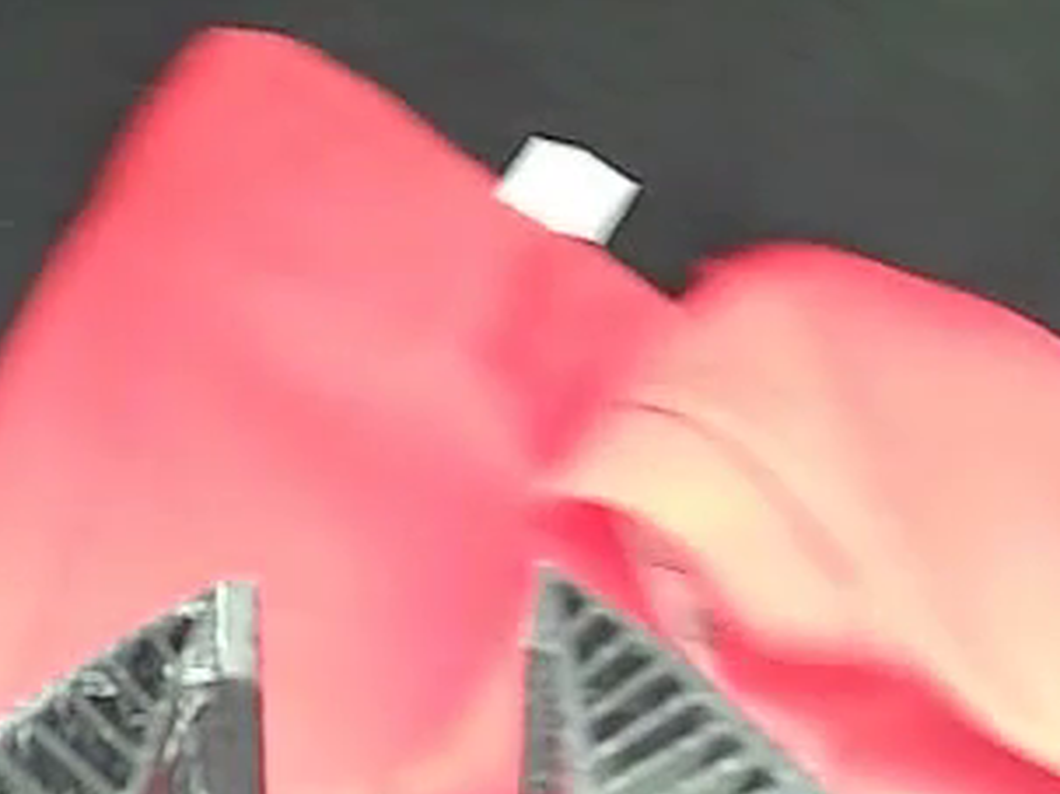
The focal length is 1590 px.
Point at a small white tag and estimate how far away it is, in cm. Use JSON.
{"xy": [568, 187], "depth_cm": 34.0}
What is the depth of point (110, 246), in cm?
36.5
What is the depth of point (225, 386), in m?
0.351
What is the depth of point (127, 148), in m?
0.368
